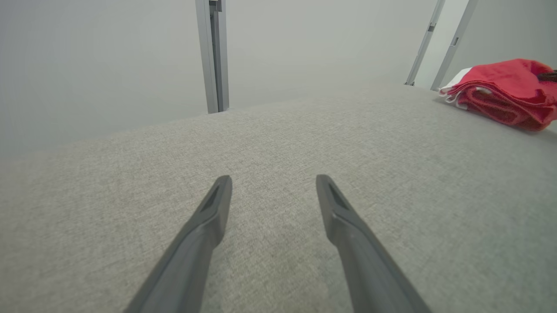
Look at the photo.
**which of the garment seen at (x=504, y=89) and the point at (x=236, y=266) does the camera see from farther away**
the garment seen at (x=504, y=89)

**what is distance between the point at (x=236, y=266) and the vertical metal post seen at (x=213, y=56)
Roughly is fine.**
526 mm

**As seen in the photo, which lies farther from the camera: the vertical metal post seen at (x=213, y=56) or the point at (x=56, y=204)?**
the vertical metal post seen at (x=213, y=56)

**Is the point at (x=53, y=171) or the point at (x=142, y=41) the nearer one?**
the point at (x=53, y=171)

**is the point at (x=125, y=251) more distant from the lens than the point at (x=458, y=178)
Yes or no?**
no

